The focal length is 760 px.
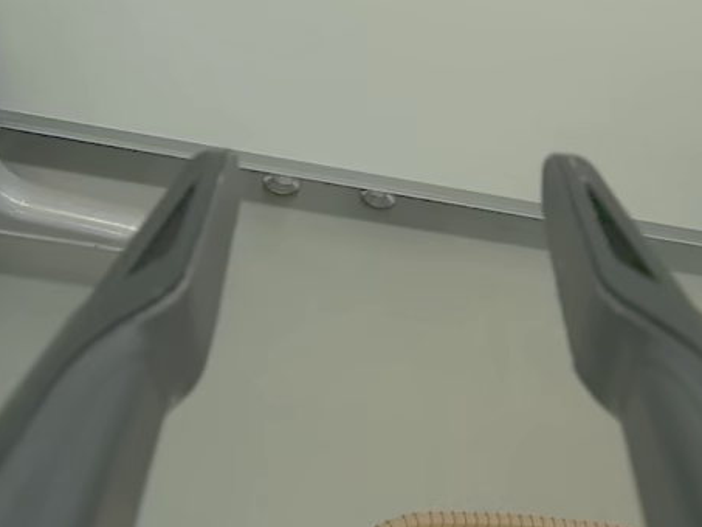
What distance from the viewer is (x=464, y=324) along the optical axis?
0.746 m

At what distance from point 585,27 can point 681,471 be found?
624mm

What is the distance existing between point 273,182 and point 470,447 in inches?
13.45

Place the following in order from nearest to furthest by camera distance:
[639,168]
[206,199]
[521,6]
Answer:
1. [206,199]
2. [521,6]
3. [639,168]

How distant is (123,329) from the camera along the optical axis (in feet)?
0.258

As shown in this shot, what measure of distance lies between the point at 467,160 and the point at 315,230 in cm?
17.6

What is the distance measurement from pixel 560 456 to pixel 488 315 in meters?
0.152

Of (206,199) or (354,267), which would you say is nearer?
(206,199)

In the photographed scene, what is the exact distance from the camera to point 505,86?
670 millimetres

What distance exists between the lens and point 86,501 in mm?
69

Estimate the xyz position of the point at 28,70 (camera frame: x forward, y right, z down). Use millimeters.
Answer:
(665, -291, -174)

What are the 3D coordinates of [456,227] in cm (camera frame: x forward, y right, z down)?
(84.0, 11.9, -4.2)

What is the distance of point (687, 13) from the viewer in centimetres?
61.6

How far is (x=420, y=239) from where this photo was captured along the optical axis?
0.819 meters

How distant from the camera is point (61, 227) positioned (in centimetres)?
61.7

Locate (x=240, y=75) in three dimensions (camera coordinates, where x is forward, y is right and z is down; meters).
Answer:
(0.666, -0.099, -0.171)

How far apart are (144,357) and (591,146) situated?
69.5cm

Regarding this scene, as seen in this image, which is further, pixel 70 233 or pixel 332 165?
pixel 332 165

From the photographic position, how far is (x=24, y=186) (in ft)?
2.003

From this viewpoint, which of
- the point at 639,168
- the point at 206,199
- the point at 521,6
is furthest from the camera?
the point at 639,168

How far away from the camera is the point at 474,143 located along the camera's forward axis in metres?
0.717

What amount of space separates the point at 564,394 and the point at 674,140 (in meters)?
0.264

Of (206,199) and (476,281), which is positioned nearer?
(206,199)
